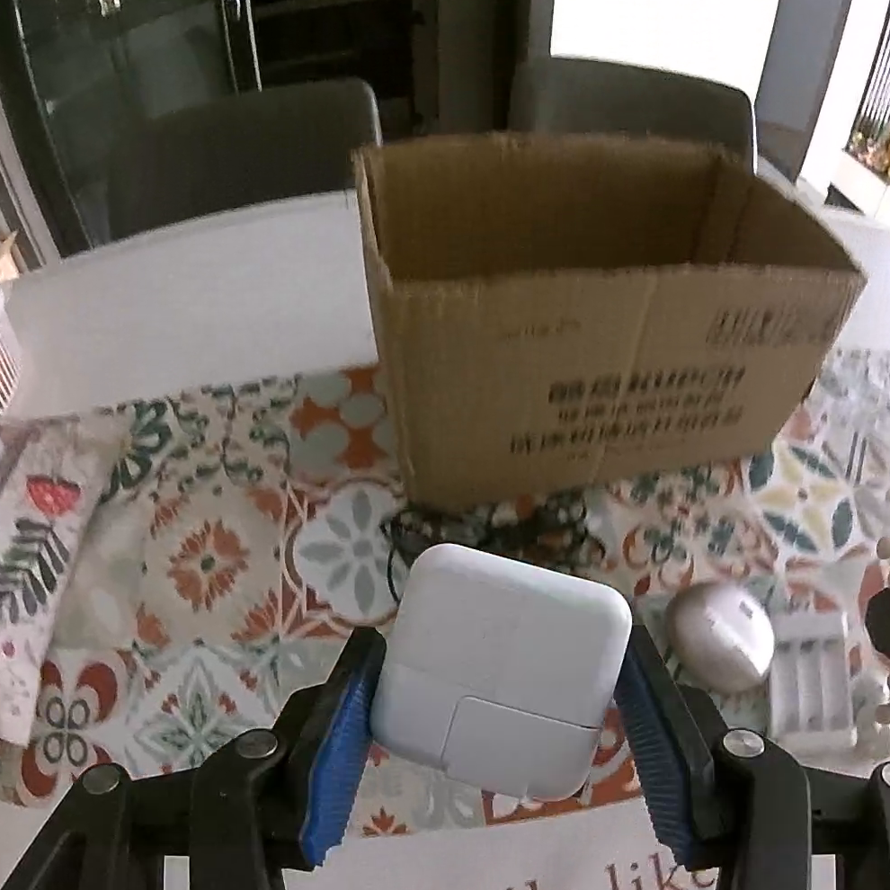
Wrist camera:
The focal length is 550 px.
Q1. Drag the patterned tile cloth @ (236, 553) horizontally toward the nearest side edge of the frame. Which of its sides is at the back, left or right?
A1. Right

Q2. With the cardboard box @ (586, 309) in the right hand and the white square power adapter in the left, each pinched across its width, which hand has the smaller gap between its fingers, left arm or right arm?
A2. Left arm

